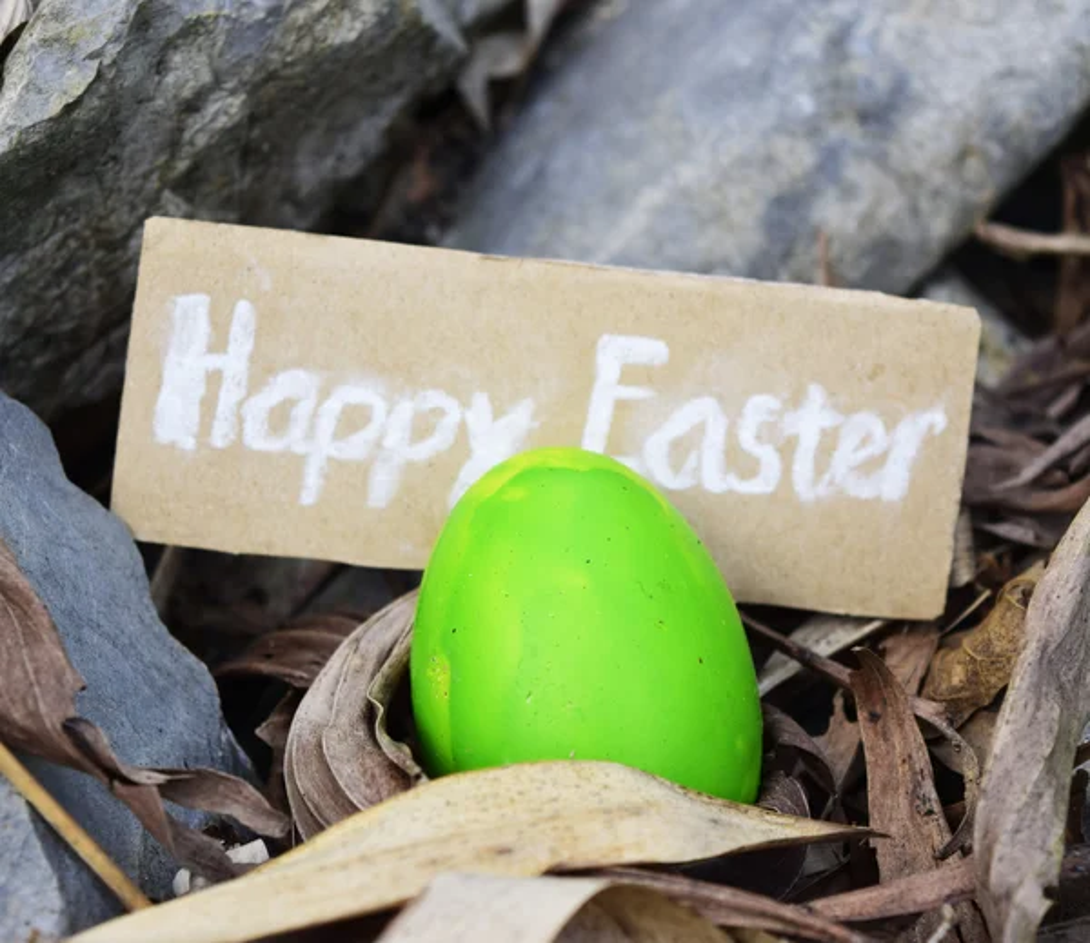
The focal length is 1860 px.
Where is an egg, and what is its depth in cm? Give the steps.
Pixel: (582, 631)
Edges: (440, 533), (760, 758)
Size in pixels = √((760 - 440)² + (758 - 533)²) = 391 px
Real size ≈ 4.8 cm
Depth = focal length · real size / size in pixels = 1860 · 4.8 / 391 = 22.8 cm
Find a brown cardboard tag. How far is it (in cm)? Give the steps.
Pixel: (535, 366)
Edges: (128, 373), (963, 446)
Size in pixels = √((963 - 128)² + (446 - 373)²) = 838 px
Real size ≈ 12.0 cm
Depth = focal length · real size / size in pixels = 1860 · 12.0 / 838 = 26.6 cm
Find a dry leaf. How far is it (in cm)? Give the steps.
Pixel: (351, 727)
Edges: (315, 834), (395, 600)
Size in pixels = √((395 - 315)² + (834 - 600)²) = 247 px
Real size ≈ 3.1 cm
Depth = focal length · real size / size in pixels = 1860 · 3.1 / 247 = 23.3 cm
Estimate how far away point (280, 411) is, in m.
0.266
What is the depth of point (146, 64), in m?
0.257
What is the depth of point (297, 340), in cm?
26.5
